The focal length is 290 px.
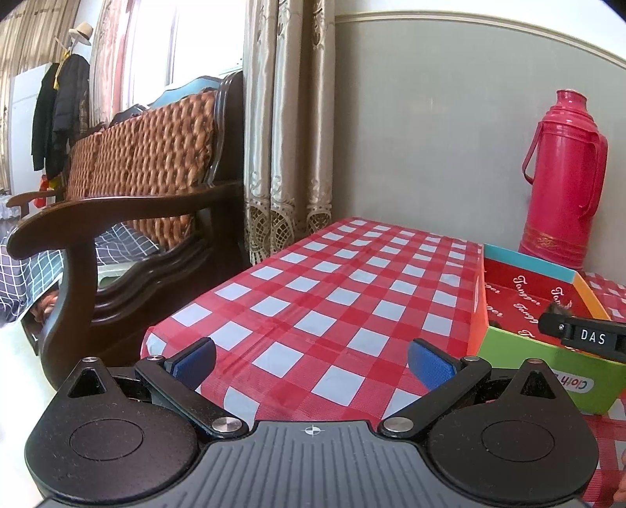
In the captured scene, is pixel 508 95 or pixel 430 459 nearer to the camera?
pixel 430 459

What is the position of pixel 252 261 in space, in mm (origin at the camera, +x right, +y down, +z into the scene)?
(-147, -20, 704)

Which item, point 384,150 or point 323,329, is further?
point 384,150

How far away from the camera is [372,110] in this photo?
23.78 inches

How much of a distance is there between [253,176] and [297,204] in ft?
0.394

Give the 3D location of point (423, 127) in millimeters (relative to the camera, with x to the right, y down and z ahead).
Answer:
(247, -316, 562)

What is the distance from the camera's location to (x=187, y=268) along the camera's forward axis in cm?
66.8

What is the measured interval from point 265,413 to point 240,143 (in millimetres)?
685

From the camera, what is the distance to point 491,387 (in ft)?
0.258

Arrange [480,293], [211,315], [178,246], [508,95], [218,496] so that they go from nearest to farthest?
[218,496] → [480,293] → [211,315] → [508,95] → [178,246]

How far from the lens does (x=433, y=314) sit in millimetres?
299

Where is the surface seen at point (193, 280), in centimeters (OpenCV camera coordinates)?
(-29.1, 2.7, 67.5)

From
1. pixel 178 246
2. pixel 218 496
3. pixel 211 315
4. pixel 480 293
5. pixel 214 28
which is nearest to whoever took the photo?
pixel 218 496

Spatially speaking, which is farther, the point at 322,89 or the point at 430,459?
the point at 322,89

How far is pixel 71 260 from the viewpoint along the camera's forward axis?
38.4cm

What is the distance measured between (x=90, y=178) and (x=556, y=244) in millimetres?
1802

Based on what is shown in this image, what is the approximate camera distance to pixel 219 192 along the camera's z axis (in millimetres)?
661

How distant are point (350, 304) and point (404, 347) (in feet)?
0.274

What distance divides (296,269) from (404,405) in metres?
0.243

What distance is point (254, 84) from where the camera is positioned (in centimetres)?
57.3

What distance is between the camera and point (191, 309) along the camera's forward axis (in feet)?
0.944

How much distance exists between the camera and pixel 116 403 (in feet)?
0.192

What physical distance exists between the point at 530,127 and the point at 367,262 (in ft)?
1.572
